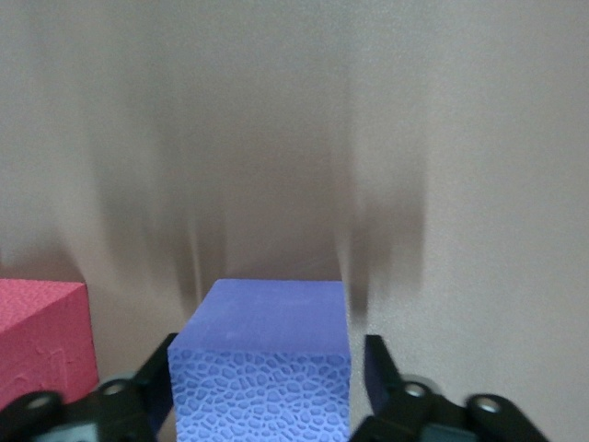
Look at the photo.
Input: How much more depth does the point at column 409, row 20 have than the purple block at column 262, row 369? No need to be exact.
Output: about 1 inch
